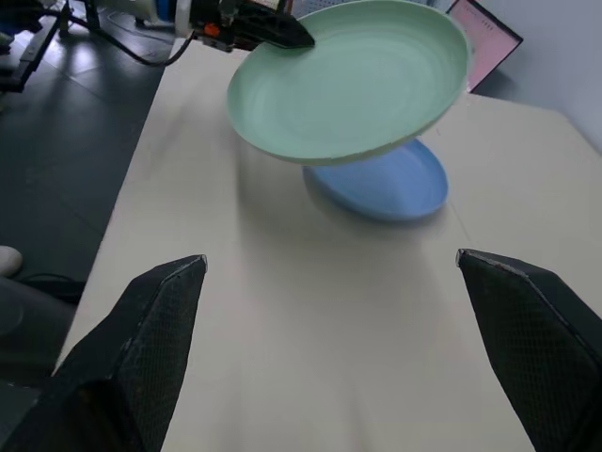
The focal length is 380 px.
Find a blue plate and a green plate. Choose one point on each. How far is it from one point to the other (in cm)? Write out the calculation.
Blue plate: pixel (400, 185), depth ≈ 46.3 cm
Green plate: pixel (386, 68), depth ≈ 33.0 cm
Offset in the image plane ≈ 10.2 cm
Depth offset = 46.3 − 33.0 = 13.3 cm
Straight-line distance = √(offset in the image plane² + depth offset²) = √(10.2² + 13.3²) = 16.8 cm
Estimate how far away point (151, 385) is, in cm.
6.7
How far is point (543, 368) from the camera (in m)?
0.07
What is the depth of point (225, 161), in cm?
43.6
